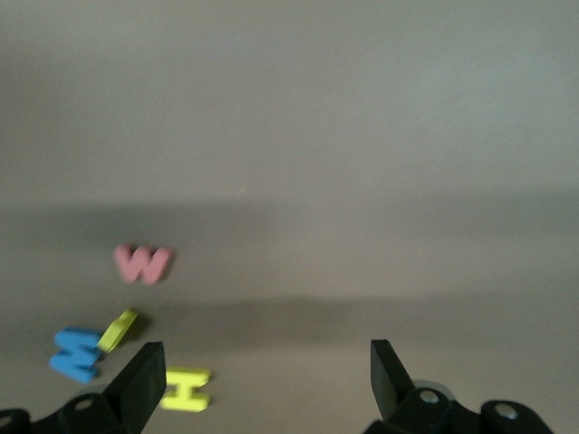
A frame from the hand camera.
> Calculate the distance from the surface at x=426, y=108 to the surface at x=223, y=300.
18.5 centimetres.
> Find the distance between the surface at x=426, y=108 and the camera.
21.9 centimetres.
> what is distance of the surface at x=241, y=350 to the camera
25.1 centimetres.
